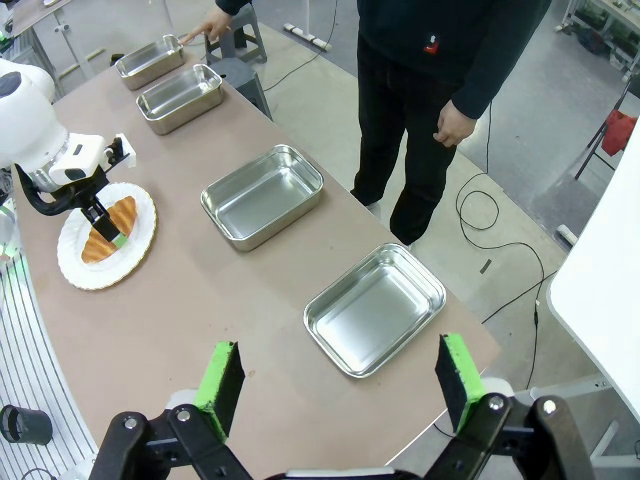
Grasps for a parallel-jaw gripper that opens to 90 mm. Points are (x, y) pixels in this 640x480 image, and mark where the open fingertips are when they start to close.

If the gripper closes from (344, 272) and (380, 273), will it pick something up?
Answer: No

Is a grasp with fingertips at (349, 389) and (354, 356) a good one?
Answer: Yes

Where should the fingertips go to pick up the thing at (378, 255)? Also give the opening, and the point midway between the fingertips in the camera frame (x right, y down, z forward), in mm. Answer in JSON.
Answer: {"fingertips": [[390, 326], [416, 355]], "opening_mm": 58, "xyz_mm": [118, 134, 496]}

